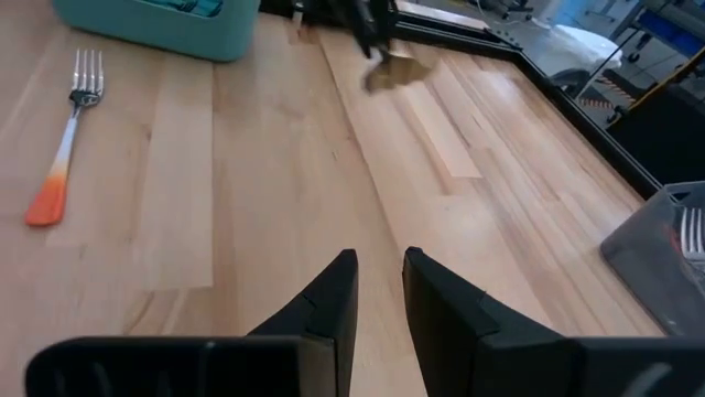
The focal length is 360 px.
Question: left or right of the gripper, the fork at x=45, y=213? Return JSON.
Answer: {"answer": "left"}

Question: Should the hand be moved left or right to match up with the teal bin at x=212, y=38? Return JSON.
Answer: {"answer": "left"}

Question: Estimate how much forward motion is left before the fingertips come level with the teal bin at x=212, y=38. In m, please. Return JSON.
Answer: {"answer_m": 0.286}

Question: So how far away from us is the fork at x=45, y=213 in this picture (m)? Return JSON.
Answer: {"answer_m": 0.217}

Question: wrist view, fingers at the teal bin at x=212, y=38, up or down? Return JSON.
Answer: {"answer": "up"}

